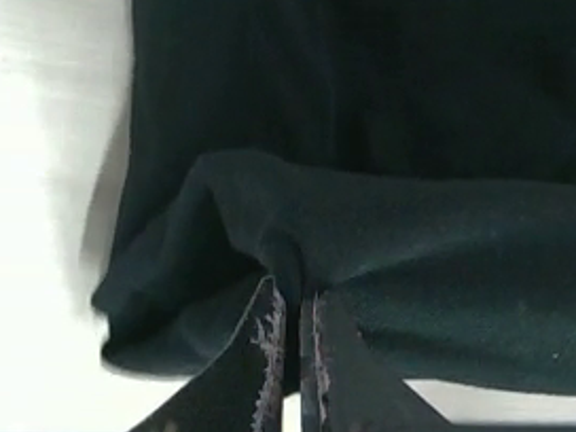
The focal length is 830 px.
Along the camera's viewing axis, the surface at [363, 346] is 10.9 cm out.
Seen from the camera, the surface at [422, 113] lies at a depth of 31.6 cm.
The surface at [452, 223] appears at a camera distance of 16.3 cm.
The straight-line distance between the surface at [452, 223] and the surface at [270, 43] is 14.1 cm.
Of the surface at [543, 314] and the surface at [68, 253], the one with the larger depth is the surface at [68, 253].
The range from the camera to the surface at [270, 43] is 28.4 cm.
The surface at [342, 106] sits 30.4 cm from the camera.
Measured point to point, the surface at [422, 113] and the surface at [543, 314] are 15.4 cm apart.
